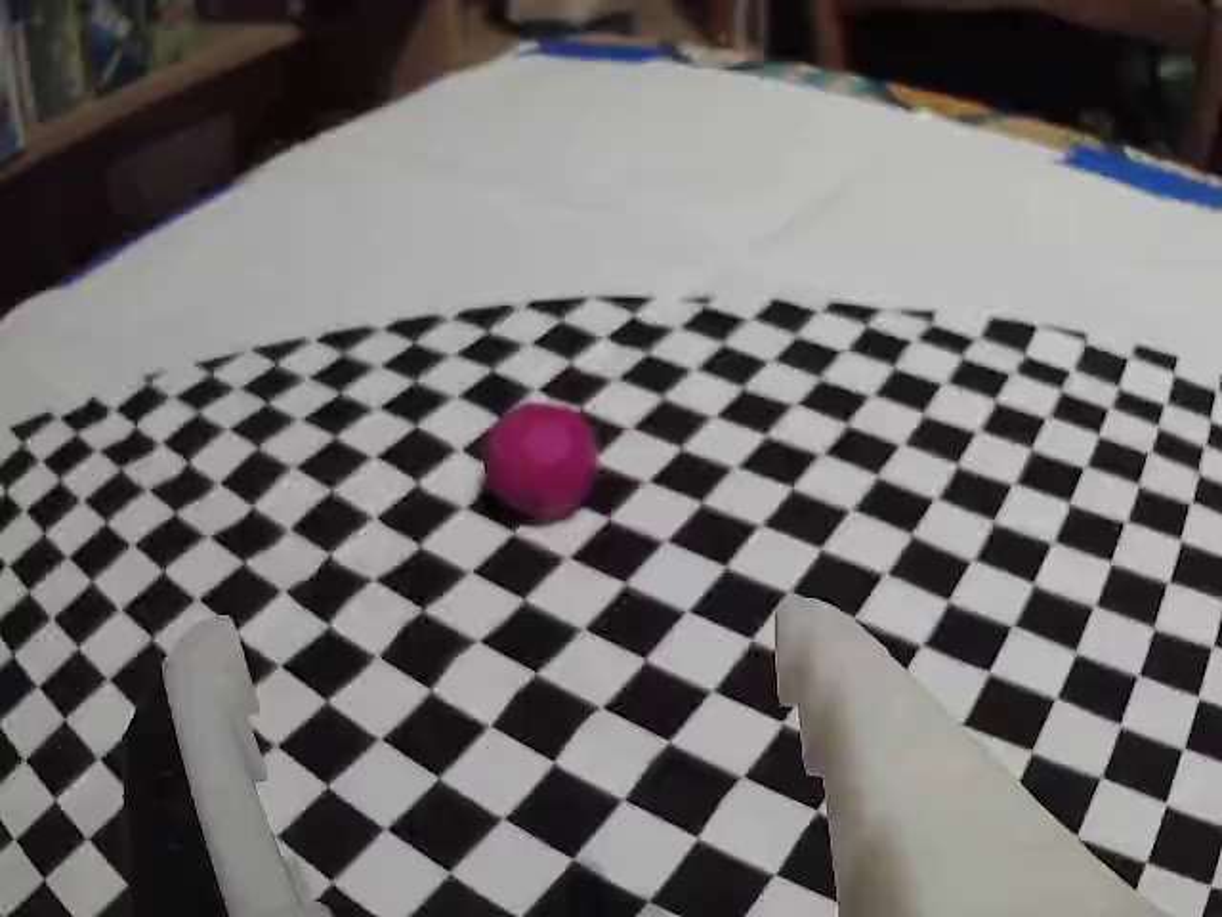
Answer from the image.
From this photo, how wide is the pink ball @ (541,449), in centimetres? Approx. 3.2 cm
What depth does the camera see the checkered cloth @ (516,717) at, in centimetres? Approx. 25.4 cm
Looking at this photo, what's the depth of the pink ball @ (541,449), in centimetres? Approx. 29.5 cm
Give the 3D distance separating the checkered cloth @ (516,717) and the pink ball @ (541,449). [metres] Approx. 0.079 m
